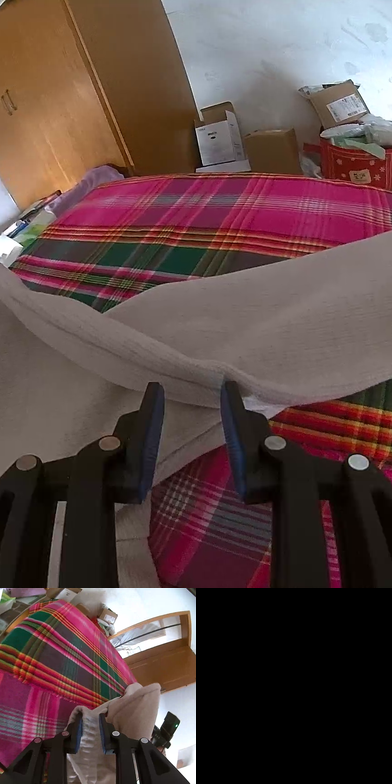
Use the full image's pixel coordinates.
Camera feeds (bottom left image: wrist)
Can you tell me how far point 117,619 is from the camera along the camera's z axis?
0.981m

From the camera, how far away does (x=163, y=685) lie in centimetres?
120.3

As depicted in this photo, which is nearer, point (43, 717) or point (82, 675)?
point (43, 717)

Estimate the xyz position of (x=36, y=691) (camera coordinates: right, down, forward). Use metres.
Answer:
(-0.068, 0.005, 0.088)

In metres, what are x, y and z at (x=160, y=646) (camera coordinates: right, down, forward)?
(1.324, -0.860, 1.532)

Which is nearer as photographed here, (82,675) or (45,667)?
(45,667)

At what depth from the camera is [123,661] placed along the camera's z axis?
458 millimetres

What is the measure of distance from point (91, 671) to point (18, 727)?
0.162m

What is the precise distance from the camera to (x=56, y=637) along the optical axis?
0.433ft

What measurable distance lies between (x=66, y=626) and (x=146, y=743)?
0.230 meters

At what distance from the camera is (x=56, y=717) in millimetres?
100

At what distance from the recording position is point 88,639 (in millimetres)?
222

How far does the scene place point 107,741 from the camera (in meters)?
0.070

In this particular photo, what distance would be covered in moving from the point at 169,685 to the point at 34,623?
159.4 centimetres

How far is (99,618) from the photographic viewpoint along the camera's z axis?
0.846 m

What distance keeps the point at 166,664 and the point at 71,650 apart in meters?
1.736

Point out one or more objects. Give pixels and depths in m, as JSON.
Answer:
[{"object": "open wooden door", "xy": [168, 663], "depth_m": 1.276}]
